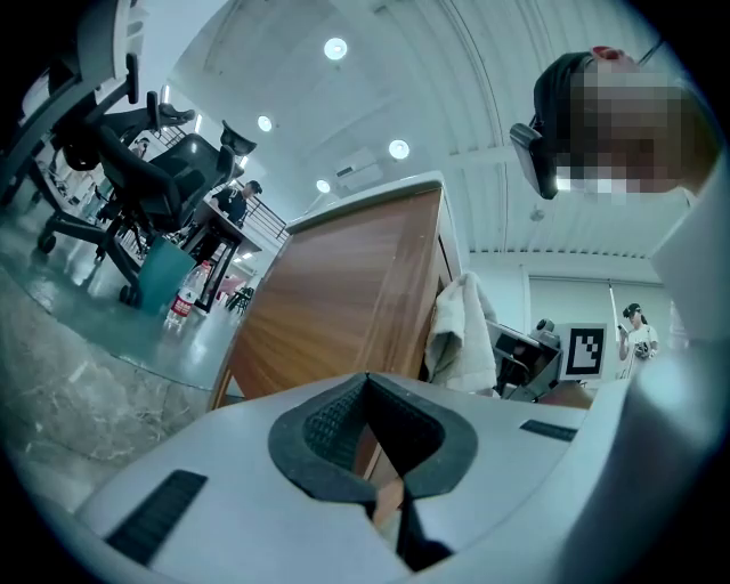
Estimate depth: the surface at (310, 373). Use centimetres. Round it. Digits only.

18

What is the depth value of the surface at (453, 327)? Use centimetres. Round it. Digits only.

15

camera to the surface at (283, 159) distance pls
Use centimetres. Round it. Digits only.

582

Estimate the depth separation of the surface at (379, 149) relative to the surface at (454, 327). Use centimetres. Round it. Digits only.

466

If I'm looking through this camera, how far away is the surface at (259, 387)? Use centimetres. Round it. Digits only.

22

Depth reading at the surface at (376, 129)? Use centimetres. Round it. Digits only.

421

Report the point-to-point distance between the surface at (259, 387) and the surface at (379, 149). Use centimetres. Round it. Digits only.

663

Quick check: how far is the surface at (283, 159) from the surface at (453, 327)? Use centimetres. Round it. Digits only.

859

